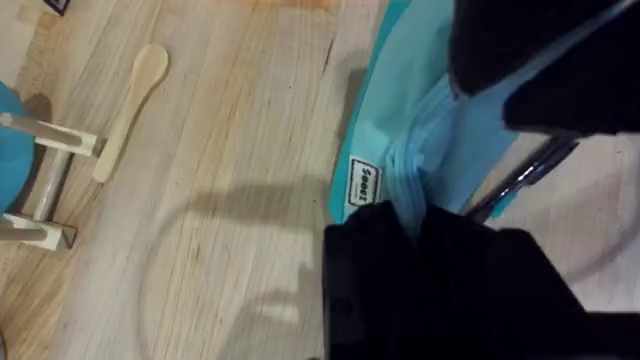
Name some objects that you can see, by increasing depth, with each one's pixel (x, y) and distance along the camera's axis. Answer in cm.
- black pen: [549, 155], 25.7 cm
- wooden spoon: [151, 63], 27.7 cm

